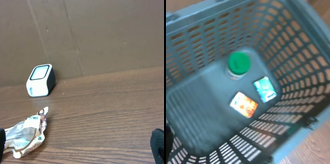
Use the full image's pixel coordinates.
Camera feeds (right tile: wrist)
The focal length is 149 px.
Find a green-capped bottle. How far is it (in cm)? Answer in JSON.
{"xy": [238, 64], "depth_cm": 42.8}
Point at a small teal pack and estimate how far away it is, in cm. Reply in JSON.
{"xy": [264, 89], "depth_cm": 48.6}
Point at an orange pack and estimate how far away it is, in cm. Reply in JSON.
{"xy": [244, 104], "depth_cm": 46.0}
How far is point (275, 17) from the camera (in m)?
0.370
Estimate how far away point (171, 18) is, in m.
0.244
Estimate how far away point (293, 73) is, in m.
0.440
